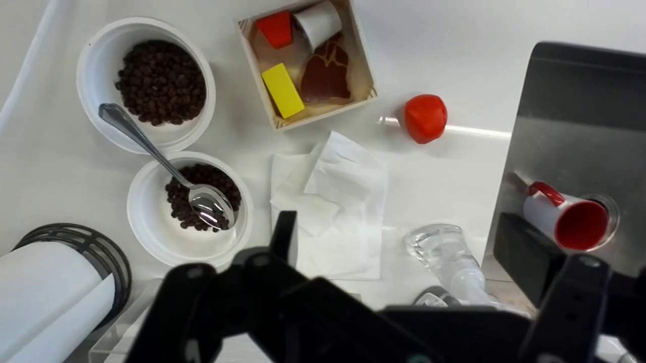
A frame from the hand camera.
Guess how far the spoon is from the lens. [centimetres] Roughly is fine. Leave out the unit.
43
